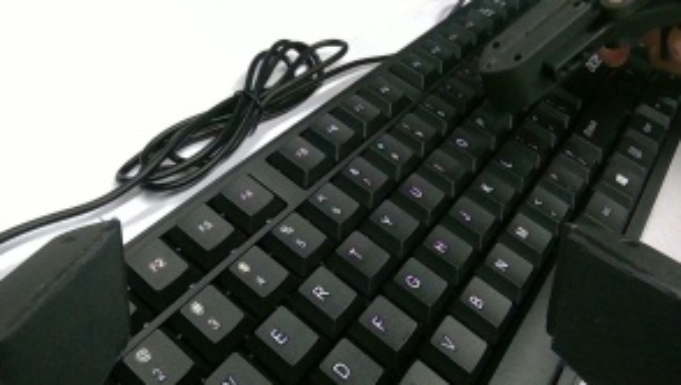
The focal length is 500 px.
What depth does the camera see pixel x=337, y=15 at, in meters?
0.295 meters, roughly.
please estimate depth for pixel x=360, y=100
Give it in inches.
About 8.3 inches.
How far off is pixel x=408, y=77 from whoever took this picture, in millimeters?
235 millimeters from the camera.
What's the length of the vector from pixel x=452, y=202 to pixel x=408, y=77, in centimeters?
Roughly 7.1 centimeters.
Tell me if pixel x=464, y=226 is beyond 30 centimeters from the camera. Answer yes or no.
No.
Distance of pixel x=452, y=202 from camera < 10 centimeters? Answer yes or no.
No.
